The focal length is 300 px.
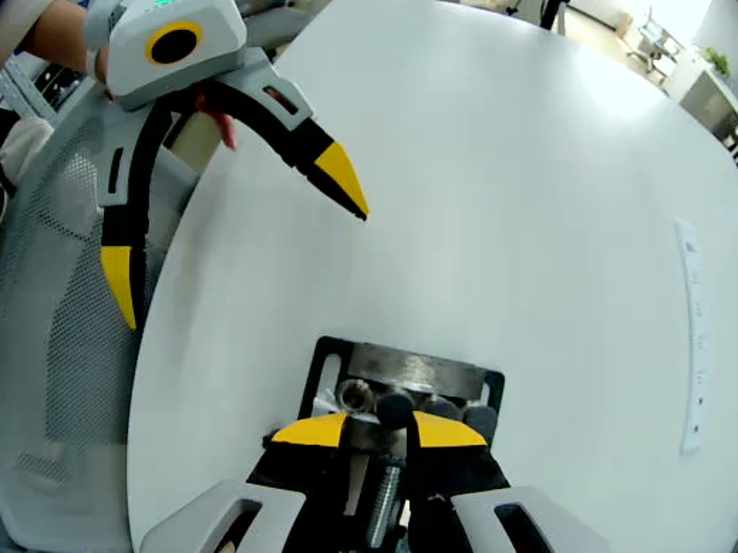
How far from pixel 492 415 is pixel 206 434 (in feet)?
0.668

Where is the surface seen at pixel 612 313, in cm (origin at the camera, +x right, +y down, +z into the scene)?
(22.1, 3.5, 20.9)

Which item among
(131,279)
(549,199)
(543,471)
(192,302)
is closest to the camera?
(131,279)

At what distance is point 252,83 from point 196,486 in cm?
29.0

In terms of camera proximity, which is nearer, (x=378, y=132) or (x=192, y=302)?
(x=192, y=302)

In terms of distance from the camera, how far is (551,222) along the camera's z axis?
0.238 metres

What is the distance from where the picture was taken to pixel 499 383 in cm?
19.3

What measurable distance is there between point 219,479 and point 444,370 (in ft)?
0.630

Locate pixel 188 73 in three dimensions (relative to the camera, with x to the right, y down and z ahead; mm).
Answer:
(-85, -94, 98)

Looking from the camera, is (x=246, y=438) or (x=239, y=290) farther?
(x=239, y=290)

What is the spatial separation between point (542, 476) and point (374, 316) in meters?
0.190

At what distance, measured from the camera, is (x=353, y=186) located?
6.59 inches

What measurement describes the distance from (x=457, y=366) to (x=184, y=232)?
0.256m

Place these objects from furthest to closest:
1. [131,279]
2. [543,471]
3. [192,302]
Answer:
[192,302]
[543,471]
[131,279]

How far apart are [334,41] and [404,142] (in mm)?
242

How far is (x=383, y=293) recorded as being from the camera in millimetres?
221

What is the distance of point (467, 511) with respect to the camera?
0.163 ft

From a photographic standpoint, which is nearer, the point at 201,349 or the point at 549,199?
the point at 201,349

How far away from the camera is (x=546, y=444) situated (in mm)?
178

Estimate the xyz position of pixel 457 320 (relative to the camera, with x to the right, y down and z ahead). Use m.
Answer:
(0.064, 0.032, 0.213)

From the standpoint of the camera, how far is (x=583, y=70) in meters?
0.338

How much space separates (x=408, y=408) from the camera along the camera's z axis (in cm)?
12.6

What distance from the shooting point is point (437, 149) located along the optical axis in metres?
0.264
